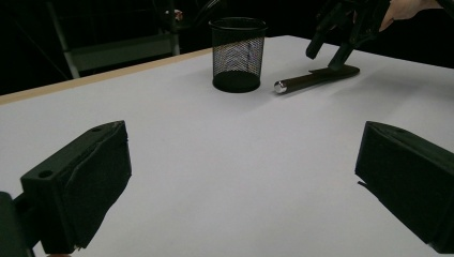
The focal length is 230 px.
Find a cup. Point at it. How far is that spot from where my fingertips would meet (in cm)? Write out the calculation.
Where the fingertips would meet: at (247, 132), depth ≈ 11.2 cm
Cup: at (237, 31), depth ≈ 32.1 cm
Forward = object depth - fingertip depth = 32.1 - 11.2 = 20.9 cm
Right of the fingertips ≈ 0.4 cm
Down from the fingertips ≈ -13.6 cm
Total distance = √(forward² + right² + down²) = √(20.9² + 0.4² + (-13.6)²) = 24.9 cm
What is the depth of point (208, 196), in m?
0.21
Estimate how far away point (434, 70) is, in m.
0.48
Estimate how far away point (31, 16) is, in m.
1.33
